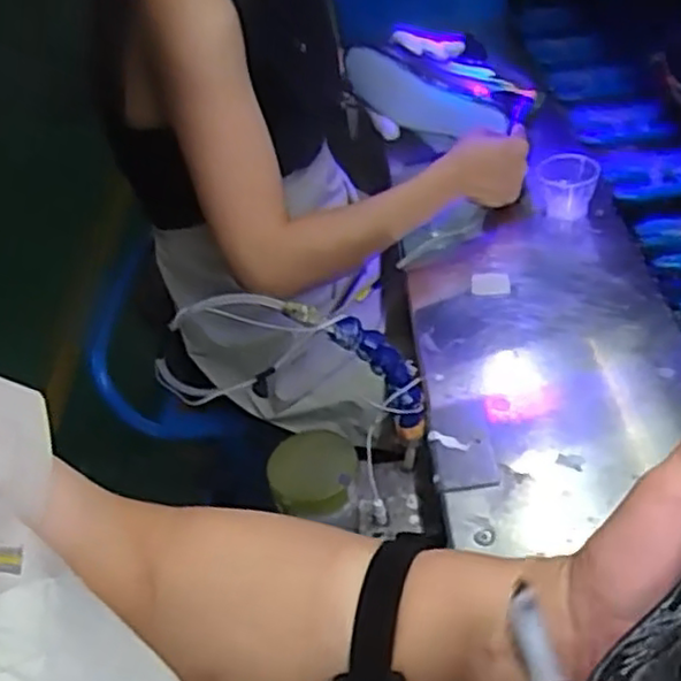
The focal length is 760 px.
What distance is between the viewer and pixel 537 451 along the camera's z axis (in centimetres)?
60.6

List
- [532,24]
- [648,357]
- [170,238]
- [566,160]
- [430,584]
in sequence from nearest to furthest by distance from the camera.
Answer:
1. [430,584]
2. [648,357]
3. [566,160]
4. [170,238]
5. [532,24]

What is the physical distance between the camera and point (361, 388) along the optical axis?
88.7 cm

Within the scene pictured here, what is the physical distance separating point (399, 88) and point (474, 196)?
0.821ft

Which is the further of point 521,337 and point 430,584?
point 521,337

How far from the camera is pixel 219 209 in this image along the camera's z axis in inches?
30.91

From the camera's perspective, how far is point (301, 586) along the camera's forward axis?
14.27 inches

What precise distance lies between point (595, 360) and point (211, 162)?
1.369 feet

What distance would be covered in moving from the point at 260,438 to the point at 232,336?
6.74 inches

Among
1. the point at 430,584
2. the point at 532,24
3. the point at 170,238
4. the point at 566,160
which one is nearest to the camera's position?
the point at 430,584

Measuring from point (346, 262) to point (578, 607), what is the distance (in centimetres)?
54.2

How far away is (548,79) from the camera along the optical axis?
1.219 m

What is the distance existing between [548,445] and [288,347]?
37.2cm

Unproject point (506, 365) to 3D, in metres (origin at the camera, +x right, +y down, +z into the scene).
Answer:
(0.154, 0.023, 0.696)

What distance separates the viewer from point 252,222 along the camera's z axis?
779 mm

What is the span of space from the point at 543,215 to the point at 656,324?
217 millimetres

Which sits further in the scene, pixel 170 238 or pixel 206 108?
pixel 170 238

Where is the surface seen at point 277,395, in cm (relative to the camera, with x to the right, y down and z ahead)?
(-7.5, 6.6, 92.1)

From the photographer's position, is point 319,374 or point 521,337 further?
point 319,374

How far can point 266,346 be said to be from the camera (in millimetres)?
915

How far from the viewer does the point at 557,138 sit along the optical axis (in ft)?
3.572

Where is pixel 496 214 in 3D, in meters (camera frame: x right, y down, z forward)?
(0.173, -0.140, 0.842)

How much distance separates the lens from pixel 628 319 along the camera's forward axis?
0.709 meters
